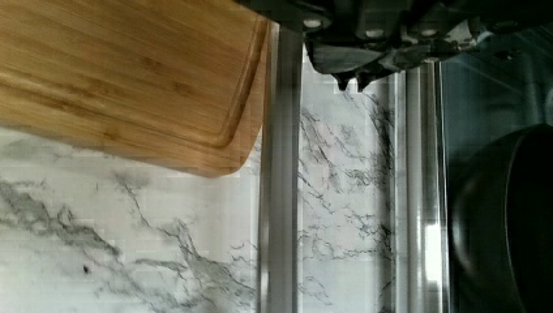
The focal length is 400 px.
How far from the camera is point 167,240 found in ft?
0.78

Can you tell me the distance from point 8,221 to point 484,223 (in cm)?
28.6

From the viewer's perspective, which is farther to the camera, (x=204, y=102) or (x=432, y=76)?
(x=432, y=76)

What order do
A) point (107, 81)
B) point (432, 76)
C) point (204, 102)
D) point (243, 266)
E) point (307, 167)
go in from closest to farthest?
1. point (107, 81)
2. point (204, 102)
3. point (243, 266)
4. point (307, 167)
5. point (432, 76)

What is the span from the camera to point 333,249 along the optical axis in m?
0.30

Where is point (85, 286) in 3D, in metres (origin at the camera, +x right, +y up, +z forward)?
(-0.102, -0.070, 0.210)

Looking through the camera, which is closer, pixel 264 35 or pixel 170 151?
pixel 170 151

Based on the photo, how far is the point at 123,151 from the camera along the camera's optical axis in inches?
8.50

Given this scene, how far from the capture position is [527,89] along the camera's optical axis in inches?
17.47

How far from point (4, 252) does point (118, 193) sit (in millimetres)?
58

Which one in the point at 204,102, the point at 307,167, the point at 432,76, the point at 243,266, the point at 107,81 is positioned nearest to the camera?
the point at 107,81

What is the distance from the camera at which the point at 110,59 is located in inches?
8.39

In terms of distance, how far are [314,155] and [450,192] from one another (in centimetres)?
11.1

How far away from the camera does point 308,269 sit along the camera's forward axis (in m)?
0.29

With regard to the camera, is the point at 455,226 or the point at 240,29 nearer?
the point at 240,29

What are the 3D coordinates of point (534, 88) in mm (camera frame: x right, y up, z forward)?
(282, 72, 452)

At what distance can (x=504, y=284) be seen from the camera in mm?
265

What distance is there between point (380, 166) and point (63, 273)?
0.781 ft

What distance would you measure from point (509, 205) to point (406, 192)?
0.327 ft

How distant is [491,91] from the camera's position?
0.40 meters

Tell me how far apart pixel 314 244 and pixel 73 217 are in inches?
6.37

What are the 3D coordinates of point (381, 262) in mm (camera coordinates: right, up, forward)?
(79, -88, 321)

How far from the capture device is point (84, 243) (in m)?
0.21
